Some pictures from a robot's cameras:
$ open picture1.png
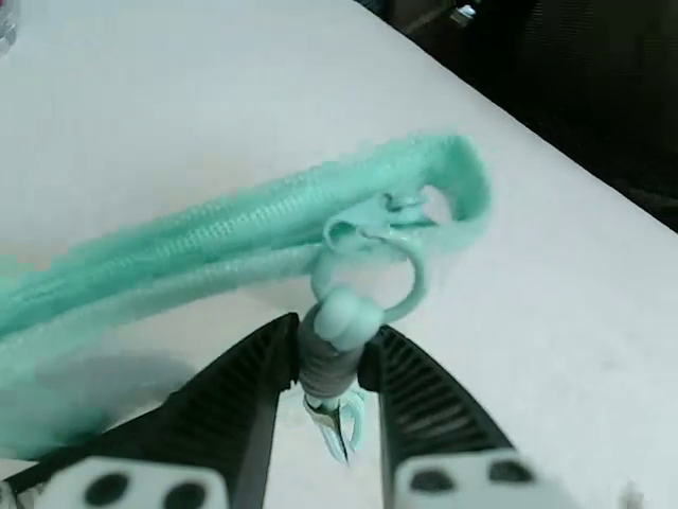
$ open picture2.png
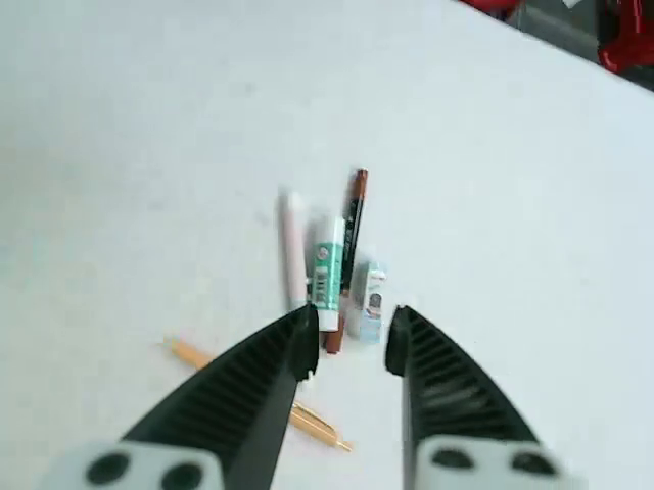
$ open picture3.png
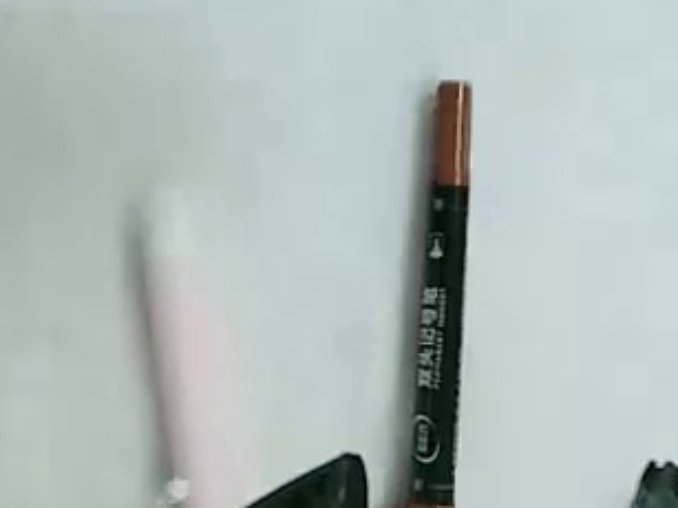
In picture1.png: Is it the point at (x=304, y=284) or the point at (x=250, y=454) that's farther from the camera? point at (x=304, y=284)
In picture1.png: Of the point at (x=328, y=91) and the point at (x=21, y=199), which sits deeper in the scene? point at (x=328, y=91)
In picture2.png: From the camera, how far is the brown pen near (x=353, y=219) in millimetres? 389
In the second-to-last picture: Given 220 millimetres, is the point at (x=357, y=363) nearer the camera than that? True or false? False.
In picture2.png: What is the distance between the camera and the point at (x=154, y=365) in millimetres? 329
